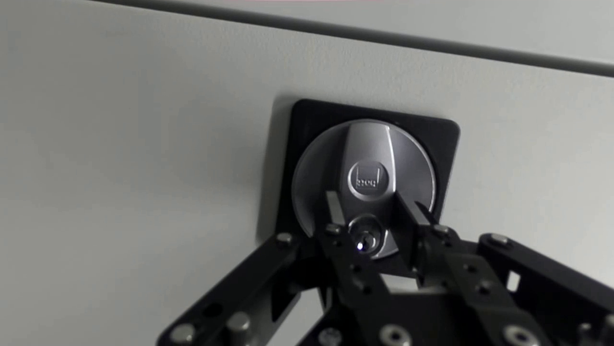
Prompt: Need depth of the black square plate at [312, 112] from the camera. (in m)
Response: About 0.166m

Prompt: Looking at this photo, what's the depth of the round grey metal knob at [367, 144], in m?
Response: About 0.162m

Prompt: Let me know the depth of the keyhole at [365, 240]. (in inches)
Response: About 6.3in

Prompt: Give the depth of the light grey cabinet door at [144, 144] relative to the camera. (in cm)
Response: About 17.5cm

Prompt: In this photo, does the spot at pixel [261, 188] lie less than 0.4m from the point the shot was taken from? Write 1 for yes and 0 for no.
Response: 1

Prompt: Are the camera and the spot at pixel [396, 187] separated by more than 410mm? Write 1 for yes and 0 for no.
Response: 0

